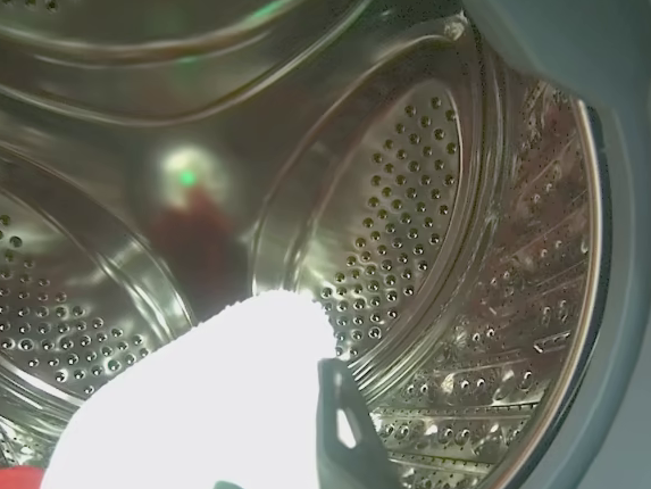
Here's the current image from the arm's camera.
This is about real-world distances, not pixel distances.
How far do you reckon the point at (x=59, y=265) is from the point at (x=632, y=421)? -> 0.383 m
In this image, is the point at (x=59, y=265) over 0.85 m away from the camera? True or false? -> false
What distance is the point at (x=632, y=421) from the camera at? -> 0.158 m
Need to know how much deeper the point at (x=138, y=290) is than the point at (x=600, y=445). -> 0.247 m
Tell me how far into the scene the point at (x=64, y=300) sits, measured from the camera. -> 0.407 m
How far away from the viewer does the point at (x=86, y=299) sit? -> 0.411 m
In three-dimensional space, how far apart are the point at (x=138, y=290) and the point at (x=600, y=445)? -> 0.340 m
